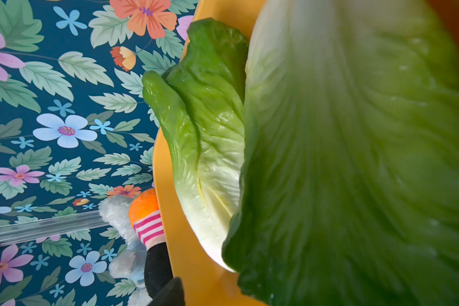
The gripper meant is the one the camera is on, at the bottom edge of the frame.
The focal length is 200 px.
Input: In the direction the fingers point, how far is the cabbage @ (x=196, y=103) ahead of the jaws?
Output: Something like 8.5 cm.
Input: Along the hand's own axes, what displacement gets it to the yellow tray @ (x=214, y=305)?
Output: To get to the yellow tray @ (x=214, y=305): 5.8 cm to the left, 17.0 cm down and 9.7 cm forward.
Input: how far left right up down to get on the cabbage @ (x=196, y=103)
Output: Adjust 4.5 cm to the left and 6.5 cm up.
